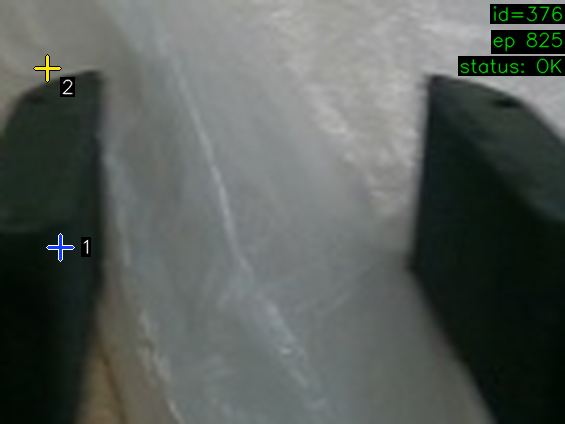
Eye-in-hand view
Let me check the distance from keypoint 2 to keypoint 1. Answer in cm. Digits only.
4.0
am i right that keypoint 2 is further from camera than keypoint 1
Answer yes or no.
Yes
